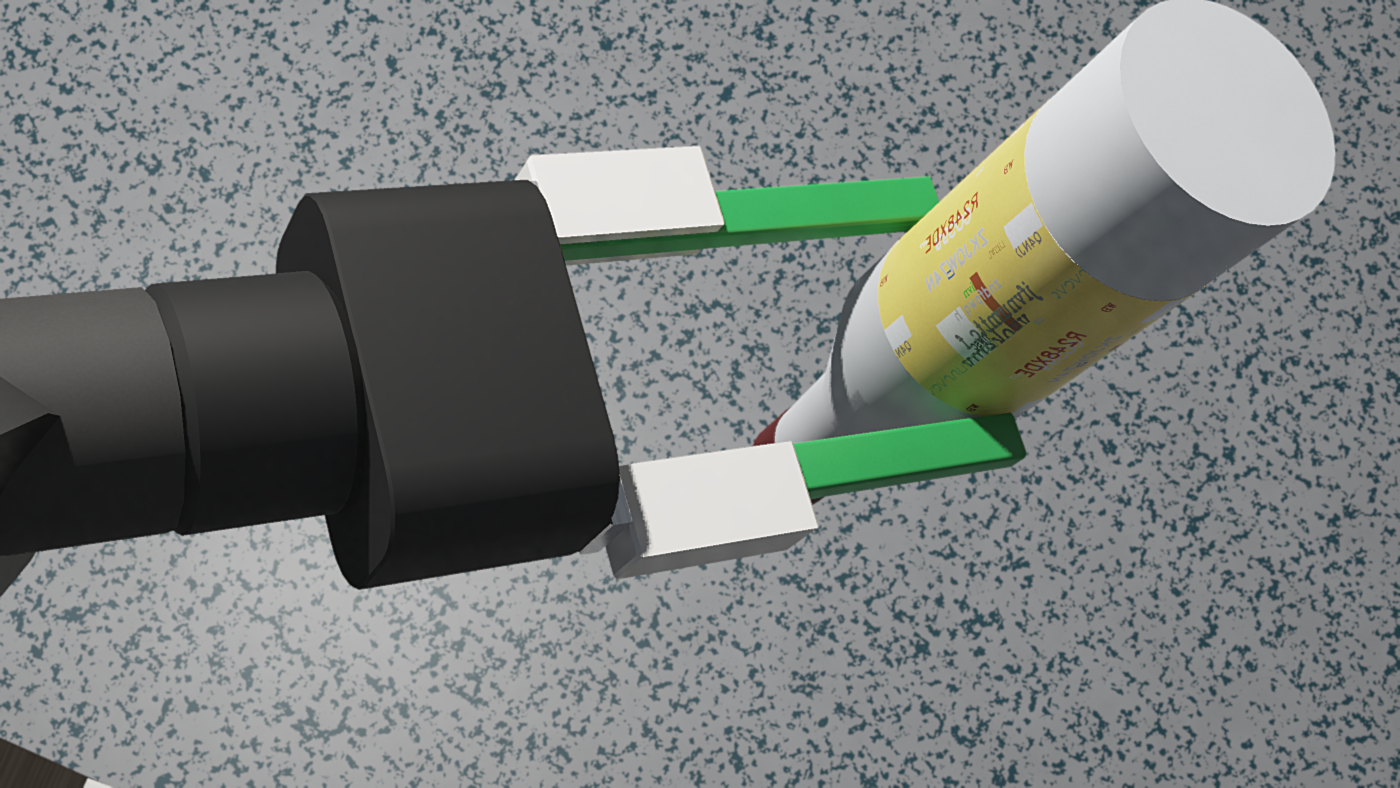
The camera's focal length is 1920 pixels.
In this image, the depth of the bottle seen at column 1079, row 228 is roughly 0.451 metres.
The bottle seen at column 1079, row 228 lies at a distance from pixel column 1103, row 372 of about 1.507 metres.
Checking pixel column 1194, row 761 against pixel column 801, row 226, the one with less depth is pixel column 801, row 226.
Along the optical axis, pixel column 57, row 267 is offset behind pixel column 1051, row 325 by 1.381 metres.
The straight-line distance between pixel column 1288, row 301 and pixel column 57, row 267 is 1.233 metres.
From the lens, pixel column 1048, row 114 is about 0.461 metres away.
